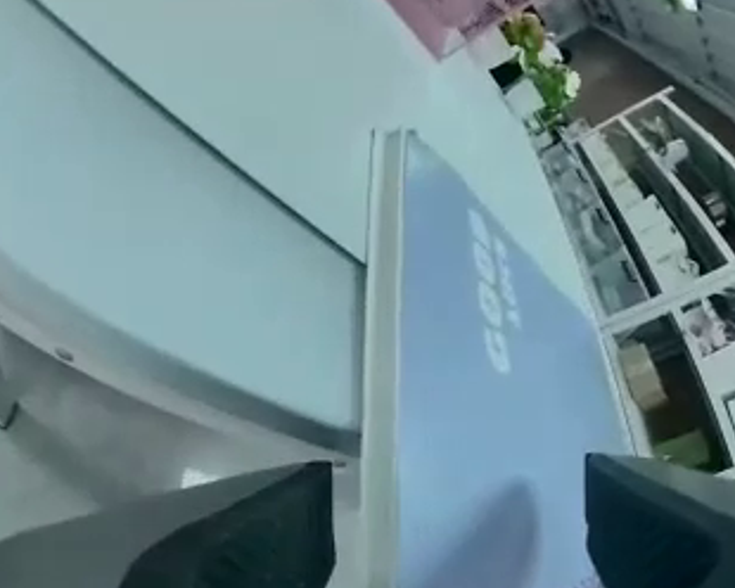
The spot at pixel (627, 318) to the spot at pixel (700, 105), how far, in metres? Round it. 3.0 m
From this vantage point, how far off is the spot at pixel (627, 318), in metres? Round it. 1.6 m
Tell me how far into the scene the spot at pixel (721, 148) sits, measured from the camera. [metres] Round it. 1.5 m
The spot at pixel (572, 164) to the spot at pixel (691, 79), how far, in metres? Round it. 2.4 m
How far is the spot at pixel (691, 79) from me, looking through this camera, in metres? Round it. 2.6 m
I'm wondering how far the spot at pixel (721, 148) is from the spot at pixel (629, 183). [metres] Round it. 0.7 m
